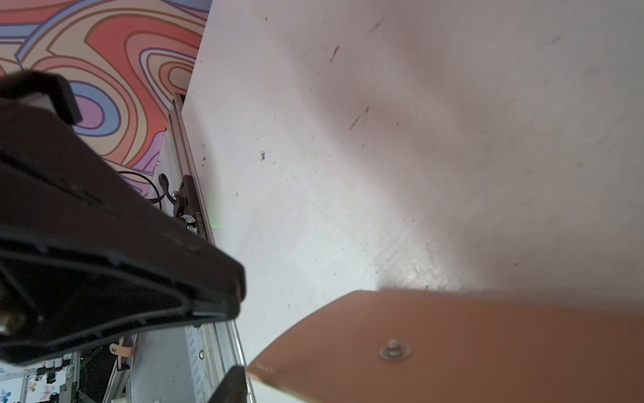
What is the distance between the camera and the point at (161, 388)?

428 mm

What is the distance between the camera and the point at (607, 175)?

100 mm

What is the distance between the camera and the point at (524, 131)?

118 mm

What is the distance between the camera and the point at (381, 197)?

165 mm

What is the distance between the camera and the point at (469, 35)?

139 mm

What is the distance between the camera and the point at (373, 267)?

164 mm

